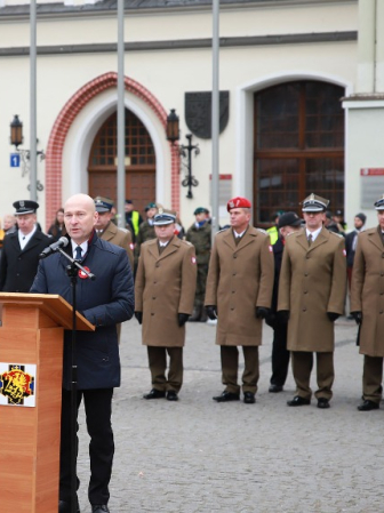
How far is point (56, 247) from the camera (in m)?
6.113
